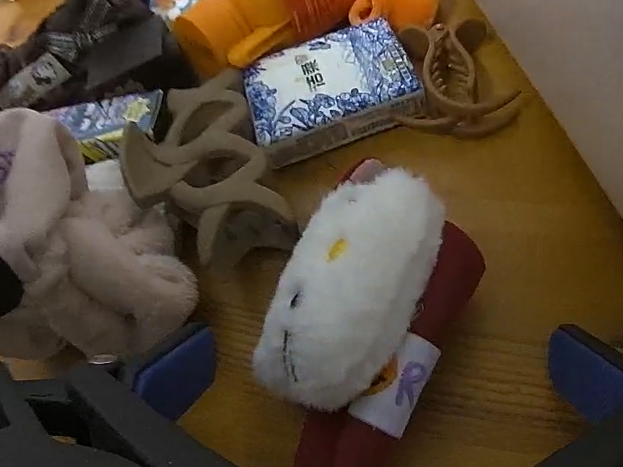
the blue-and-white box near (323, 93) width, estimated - 6.2 centimetres.
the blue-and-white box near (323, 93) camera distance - 19.3 centimetres.
